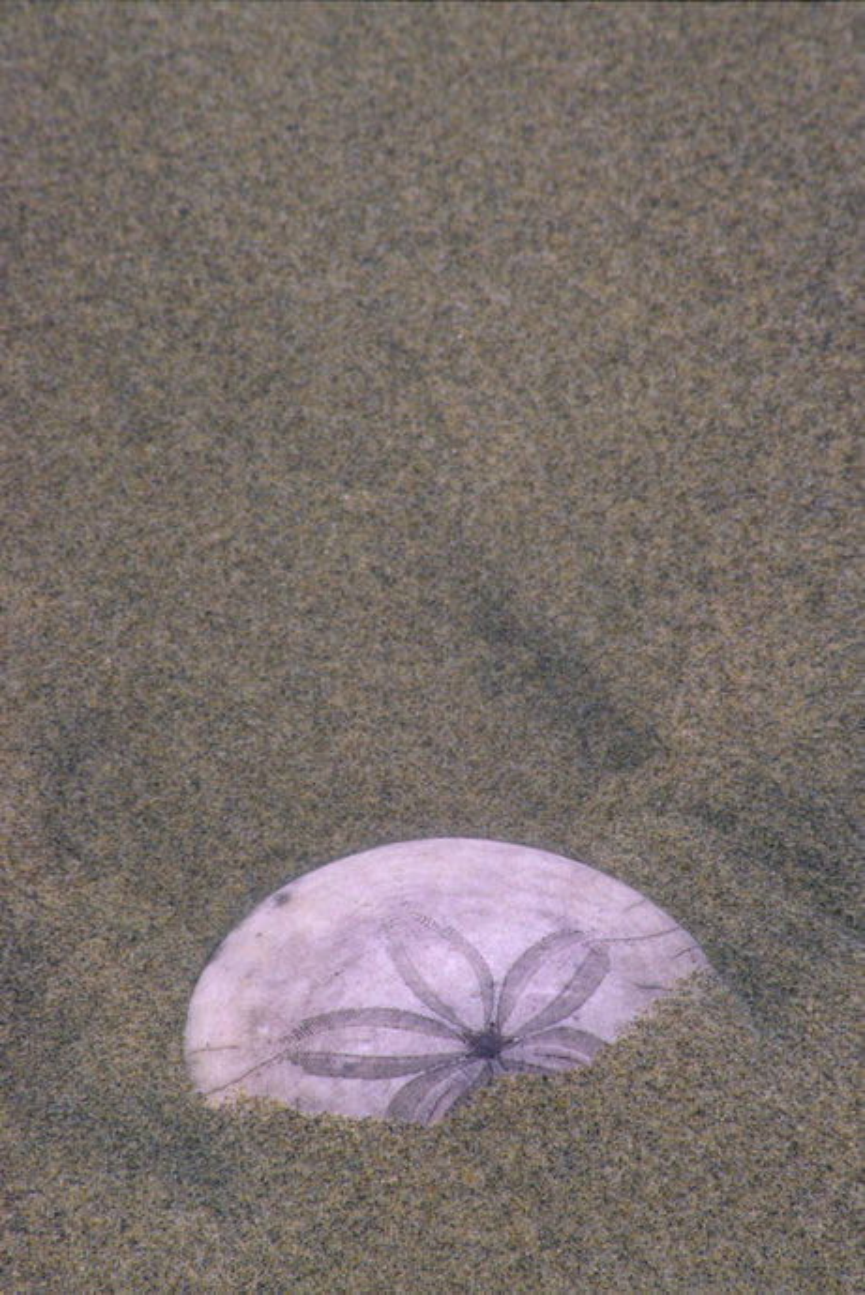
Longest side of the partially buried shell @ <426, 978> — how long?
It measures roughly 72 millimeters.

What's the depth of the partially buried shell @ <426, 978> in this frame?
202 millimeters from the camera.

